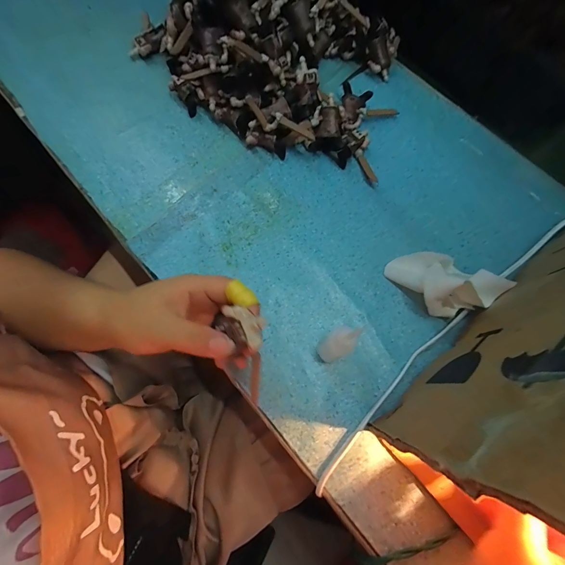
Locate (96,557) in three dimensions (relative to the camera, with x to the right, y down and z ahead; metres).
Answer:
(-0.132, 0.195, 0.215)

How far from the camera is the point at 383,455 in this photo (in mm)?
268

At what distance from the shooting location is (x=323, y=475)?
259 millimetres

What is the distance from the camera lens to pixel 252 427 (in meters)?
0.381

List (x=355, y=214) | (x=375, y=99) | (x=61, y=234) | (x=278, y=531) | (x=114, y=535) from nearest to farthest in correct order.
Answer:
(x=114, y=535) < (x=355, y=214) < (x=375, y=99) < (x=278, y=531) < (x=61, y=234)

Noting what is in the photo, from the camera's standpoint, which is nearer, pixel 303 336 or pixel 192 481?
pixel 303 336

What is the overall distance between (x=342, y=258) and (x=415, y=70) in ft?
1.055

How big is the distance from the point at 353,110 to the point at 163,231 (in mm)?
269

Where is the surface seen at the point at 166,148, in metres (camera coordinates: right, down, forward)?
(-0.140, -0.161, 0.365)

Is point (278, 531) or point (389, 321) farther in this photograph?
point (278, 531)

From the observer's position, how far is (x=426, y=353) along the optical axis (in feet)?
0.973

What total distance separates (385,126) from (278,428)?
1.223 feet

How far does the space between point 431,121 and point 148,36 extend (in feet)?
1.252

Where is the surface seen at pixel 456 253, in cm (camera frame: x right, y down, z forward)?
(19.2, -3.2, 33.4)

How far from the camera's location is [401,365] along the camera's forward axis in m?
0.291

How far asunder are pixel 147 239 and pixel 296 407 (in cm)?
23.1

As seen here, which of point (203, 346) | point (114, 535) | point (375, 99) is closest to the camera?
point (203, 346)

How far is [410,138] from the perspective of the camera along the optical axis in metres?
0.378

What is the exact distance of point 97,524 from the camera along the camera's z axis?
21.4cm

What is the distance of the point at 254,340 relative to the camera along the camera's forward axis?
8.06 inches

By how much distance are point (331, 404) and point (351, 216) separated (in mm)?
200

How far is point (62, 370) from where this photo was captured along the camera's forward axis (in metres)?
0.290

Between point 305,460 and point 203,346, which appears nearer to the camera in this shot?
point 203,346
